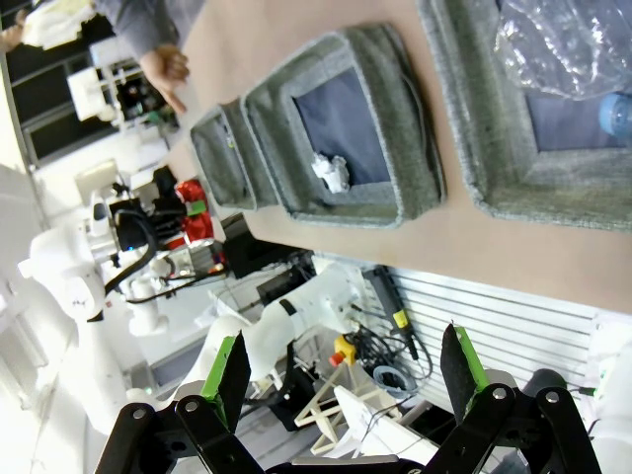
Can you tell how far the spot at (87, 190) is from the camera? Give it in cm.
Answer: It's about 457.2 centimeters away.
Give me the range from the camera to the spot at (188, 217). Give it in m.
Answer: Depth: 0.650 meters.
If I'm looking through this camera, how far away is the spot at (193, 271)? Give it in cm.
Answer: Approximately 213.1 centimeters.
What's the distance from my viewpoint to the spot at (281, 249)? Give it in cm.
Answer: Approximately 208.2 centimeters.
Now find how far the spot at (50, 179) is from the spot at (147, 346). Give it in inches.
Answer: Looks like 117.5 inches.
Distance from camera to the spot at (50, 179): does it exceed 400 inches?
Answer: No
